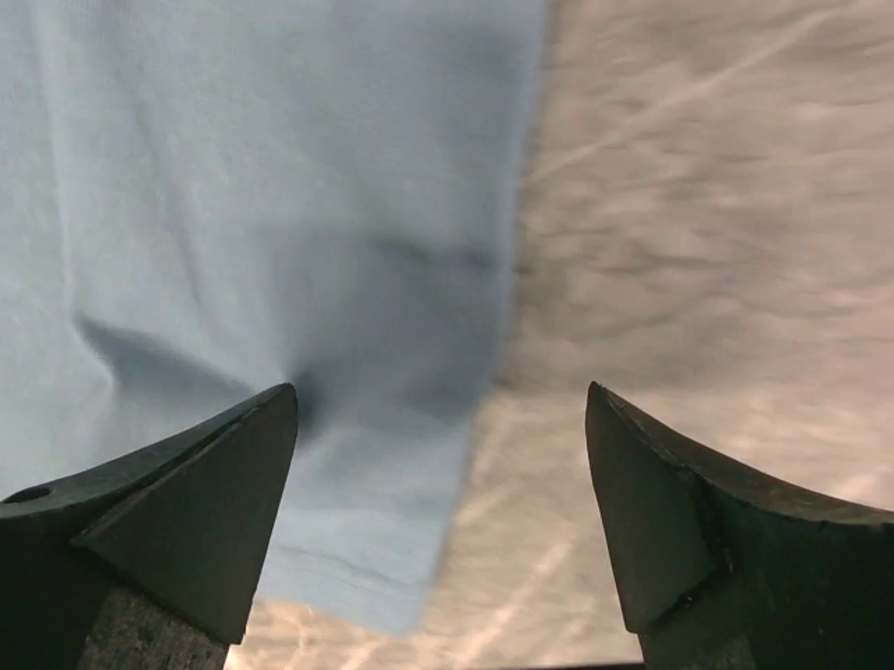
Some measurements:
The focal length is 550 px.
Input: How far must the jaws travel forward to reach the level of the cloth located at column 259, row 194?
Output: The cloth located at column 259, row 194 is 2.8 cm ahead.
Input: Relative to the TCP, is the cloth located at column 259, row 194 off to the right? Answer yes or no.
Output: No.
